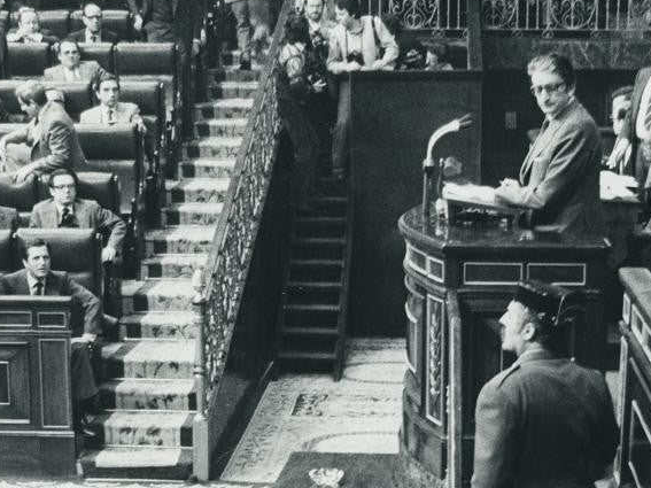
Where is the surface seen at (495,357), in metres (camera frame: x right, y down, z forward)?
(0.66, 0.44, 4.92)

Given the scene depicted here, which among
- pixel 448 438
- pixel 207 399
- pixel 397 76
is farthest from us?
pixel 397 76

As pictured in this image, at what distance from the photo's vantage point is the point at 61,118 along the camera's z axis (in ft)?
27.0

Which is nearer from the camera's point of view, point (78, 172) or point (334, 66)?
point (78, 172)

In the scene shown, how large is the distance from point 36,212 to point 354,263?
297 centimetres

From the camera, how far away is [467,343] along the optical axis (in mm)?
4911

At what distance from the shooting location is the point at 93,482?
7088 mm

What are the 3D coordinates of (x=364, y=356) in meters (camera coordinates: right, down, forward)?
(0.30, 0.85, 9.56)

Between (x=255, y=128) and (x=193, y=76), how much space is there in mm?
2041

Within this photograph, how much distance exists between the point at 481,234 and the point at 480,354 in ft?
1.55

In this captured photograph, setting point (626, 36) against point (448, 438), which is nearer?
point (448, 438)

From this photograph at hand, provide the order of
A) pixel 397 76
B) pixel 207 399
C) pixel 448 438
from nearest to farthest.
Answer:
pixel 448 438 < pixel 207 399 < pixel 397 76

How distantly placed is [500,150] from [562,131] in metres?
6.43

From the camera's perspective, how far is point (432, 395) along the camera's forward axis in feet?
16.8

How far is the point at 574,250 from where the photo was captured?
4.79m

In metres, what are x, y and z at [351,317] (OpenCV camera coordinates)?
(0.21, 0.59, 10.10)

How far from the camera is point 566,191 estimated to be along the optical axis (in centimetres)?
486

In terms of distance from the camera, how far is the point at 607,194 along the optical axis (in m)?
6.05

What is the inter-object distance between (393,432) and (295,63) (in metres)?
3.48

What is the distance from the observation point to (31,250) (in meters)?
7.31

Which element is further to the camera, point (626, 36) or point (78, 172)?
point (626, 36)

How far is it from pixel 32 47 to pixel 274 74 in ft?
6.70

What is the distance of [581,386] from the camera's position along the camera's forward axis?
11.6ft
